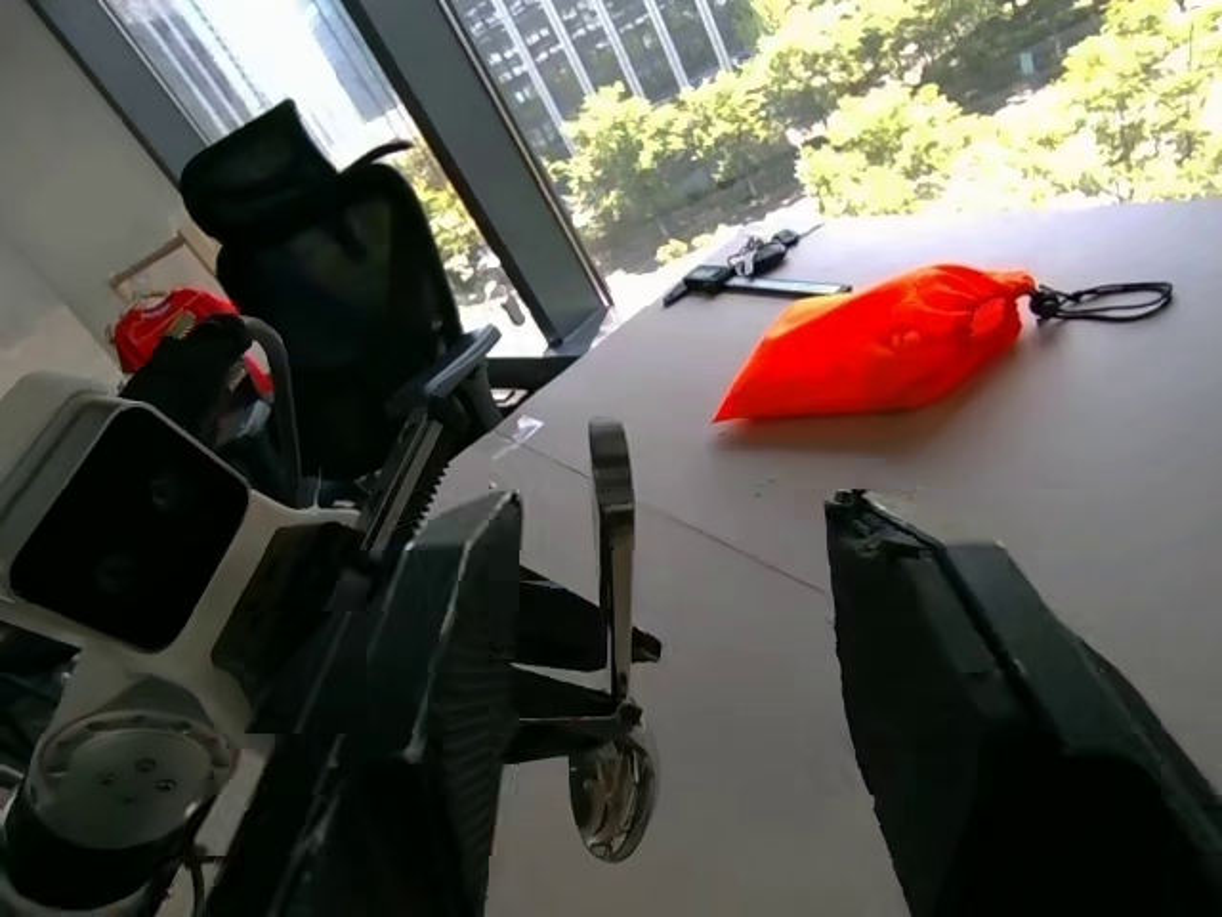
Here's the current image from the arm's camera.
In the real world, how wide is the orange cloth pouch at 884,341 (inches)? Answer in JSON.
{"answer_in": 3.0}
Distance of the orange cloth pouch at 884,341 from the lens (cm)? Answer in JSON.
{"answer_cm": 45.7}
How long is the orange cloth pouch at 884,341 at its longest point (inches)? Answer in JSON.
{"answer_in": 7.4}
